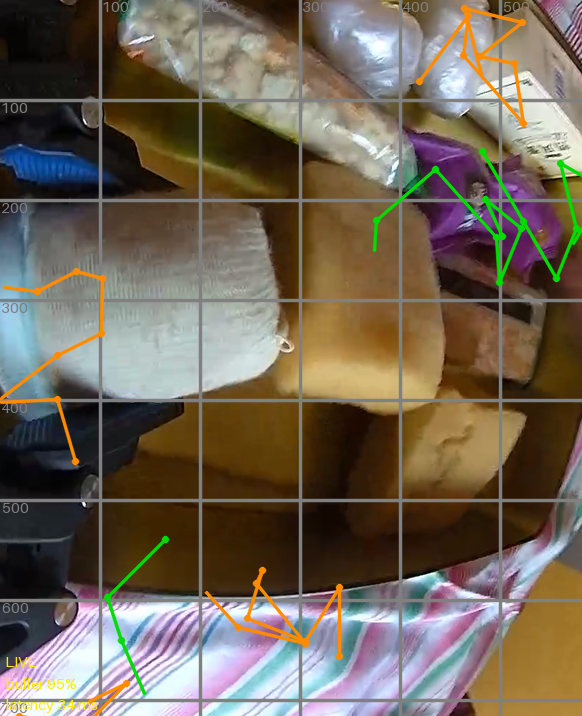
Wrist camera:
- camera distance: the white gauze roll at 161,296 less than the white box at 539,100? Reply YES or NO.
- YES
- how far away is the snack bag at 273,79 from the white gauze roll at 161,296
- The Euclidean distance from the white gauze roll at 161,296 to the snack bag at 273,79 measures 6.5 cm.
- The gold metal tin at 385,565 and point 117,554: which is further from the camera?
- Measured from the camera, the farther of the gold metal tin at 385,565 and point 117,554 is the gold metal tin at 385,565.
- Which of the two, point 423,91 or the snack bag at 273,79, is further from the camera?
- Of point 423,91 and the snack bag at 273,79, the one with the larger depth is point 423,91.
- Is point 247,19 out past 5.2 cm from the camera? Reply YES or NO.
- YES
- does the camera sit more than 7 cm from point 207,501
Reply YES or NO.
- YES
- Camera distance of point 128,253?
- Relative to the camera, point 128,253 sits at a depth of 8.0 cm.
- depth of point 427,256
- From the lens, point 427,256 is about 12.9 cm away.
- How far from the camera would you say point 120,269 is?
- Point 120,269 appears at a camera distance of 7.9 cm.
